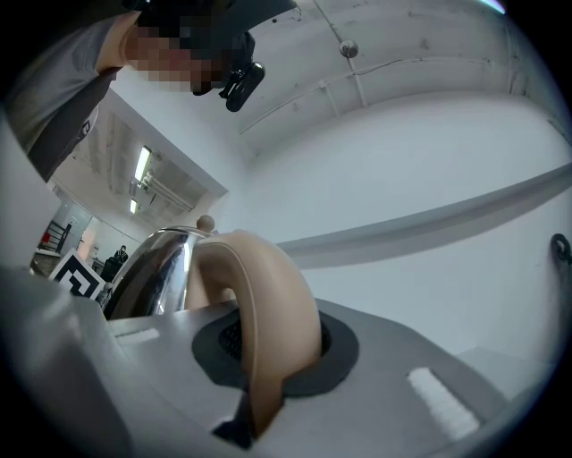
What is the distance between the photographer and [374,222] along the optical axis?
25.25 inches

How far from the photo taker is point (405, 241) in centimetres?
63.2

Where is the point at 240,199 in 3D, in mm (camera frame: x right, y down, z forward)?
(-490, -310, 1455)

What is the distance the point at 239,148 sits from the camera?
66.71 inches

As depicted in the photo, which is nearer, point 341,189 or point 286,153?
point 341,189

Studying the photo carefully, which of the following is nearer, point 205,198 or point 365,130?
point 365,130

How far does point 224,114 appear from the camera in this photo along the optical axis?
1512mm

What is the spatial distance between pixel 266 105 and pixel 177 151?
4.400 feet

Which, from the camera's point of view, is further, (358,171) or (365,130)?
(365,130)

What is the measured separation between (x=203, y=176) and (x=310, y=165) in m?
1.109

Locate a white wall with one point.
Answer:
(429, 162)

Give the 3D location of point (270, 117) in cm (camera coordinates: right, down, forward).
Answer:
(-19.2, -145.8, 151.6)

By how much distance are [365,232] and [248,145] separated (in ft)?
6.573

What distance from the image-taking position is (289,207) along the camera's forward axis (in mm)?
1042

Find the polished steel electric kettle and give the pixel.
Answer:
[147, 268]

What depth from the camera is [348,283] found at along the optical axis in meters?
0.715

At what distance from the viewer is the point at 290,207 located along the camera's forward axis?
1.029 metres

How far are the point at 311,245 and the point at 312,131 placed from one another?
4.736 feet

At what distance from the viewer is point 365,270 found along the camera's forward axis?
2.283 ft
